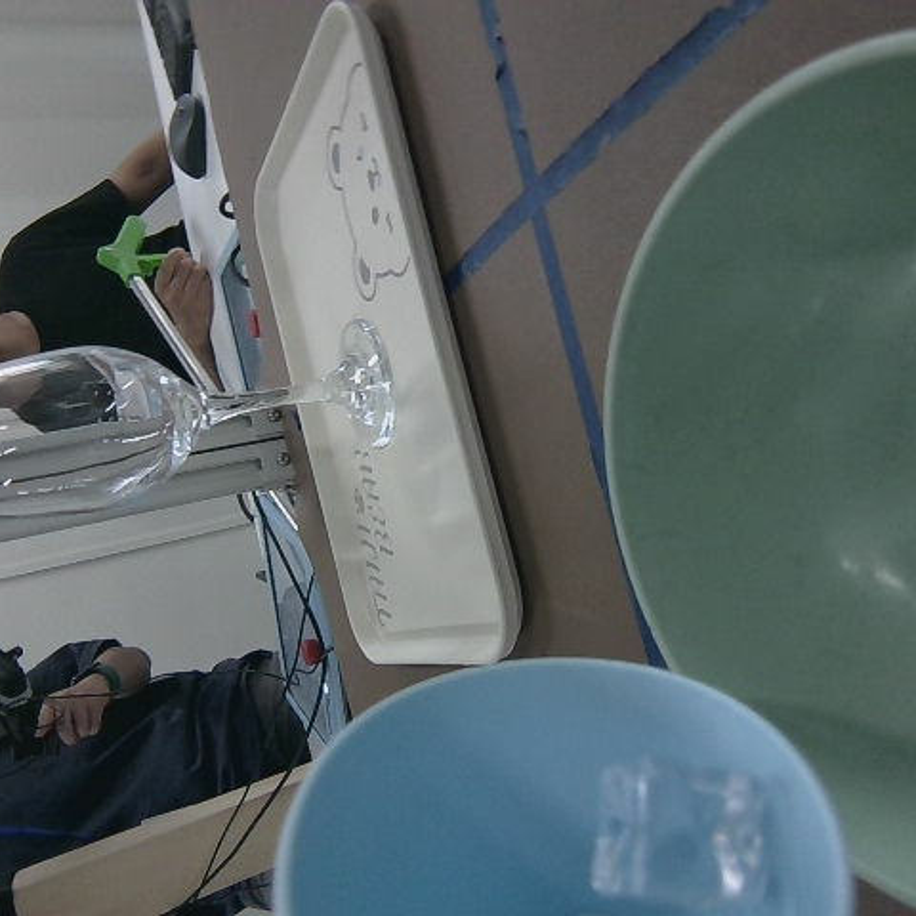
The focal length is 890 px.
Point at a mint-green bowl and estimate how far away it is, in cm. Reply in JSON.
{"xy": [855, 361], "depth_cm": 18.7}
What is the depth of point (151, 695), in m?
1.53
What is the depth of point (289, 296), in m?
0.57
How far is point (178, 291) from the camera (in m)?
1.24
